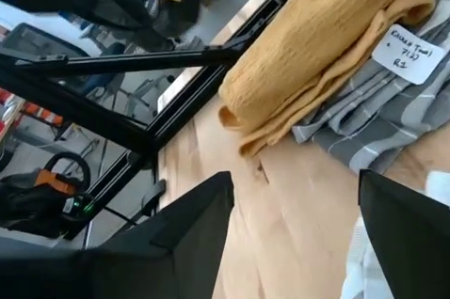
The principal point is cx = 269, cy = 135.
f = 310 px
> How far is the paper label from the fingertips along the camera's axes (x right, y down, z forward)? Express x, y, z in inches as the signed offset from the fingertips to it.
4.1, -3.4, 5.7
